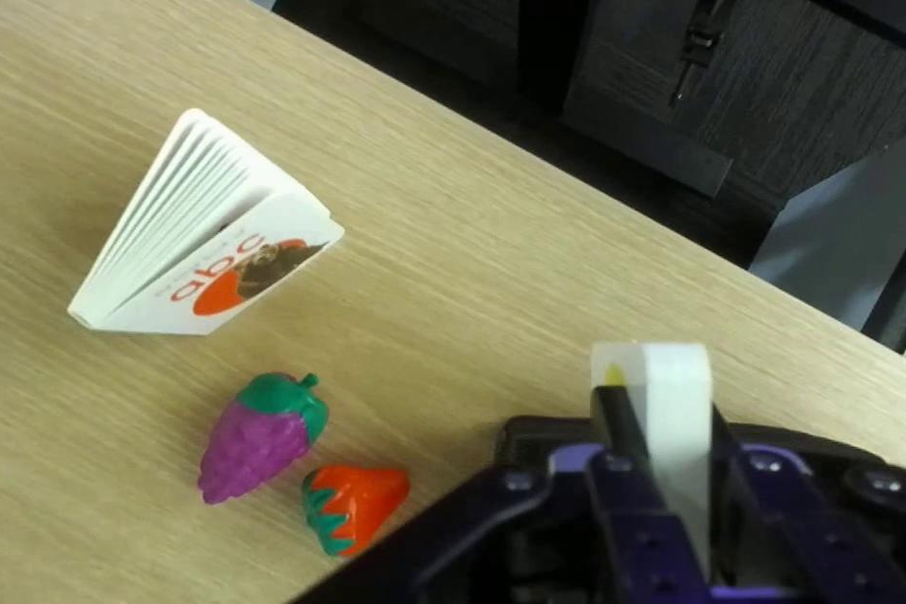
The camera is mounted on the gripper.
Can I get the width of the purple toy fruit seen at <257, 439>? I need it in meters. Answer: Something like 0.041 m.
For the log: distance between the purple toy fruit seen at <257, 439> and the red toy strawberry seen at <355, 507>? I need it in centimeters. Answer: They're about 5.4 cm apart.
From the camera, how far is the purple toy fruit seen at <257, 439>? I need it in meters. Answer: Around 0.321 m.
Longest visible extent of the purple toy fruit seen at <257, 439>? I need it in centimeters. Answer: I'd guess 6.5 cm.
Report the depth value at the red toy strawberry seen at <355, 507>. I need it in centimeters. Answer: 32.7 cm from the camera.
